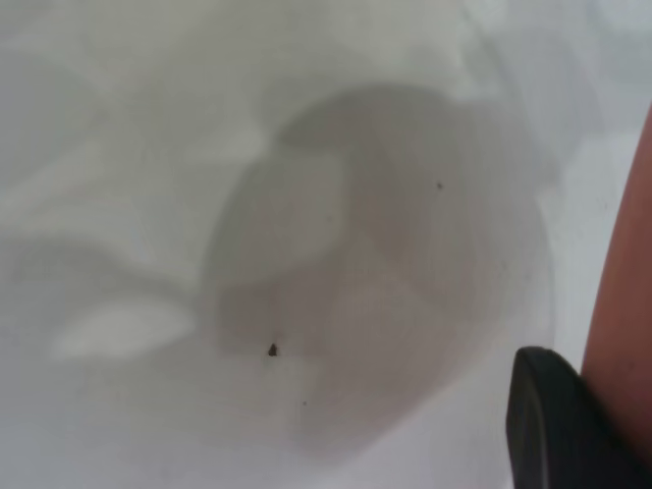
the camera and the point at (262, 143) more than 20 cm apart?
yes
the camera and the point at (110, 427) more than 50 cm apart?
no
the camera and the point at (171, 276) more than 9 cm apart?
yes
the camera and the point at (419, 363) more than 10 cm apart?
yes
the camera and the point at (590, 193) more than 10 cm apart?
yes
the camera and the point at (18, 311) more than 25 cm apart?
no
